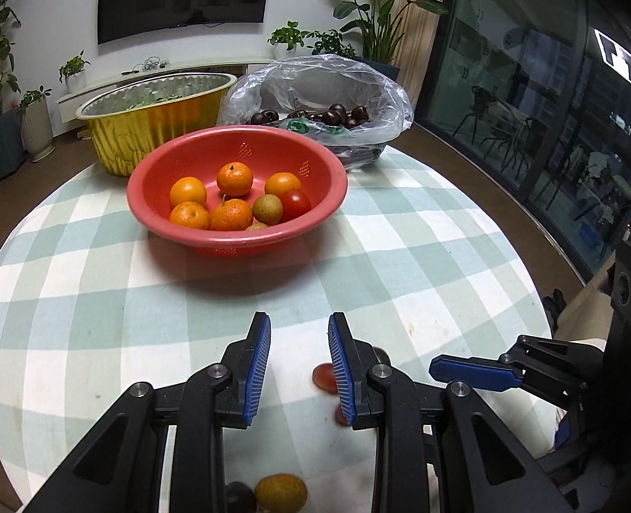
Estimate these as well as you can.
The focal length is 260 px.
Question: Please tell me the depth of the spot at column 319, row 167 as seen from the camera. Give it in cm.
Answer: The spot at column 319, row 167 sits about 25.2 centimeters away.

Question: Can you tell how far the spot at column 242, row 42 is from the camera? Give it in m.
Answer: I'd estimate 1.563 meters.

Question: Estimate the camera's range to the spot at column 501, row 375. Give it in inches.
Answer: Roughly 4.4 inches.

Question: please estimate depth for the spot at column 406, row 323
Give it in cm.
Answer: Its depth is about 20.1 centimeters.

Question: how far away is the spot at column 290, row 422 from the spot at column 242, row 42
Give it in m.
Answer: Approximately 2.422 meters.

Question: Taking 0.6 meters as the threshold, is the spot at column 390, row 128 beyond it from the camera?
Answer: No.

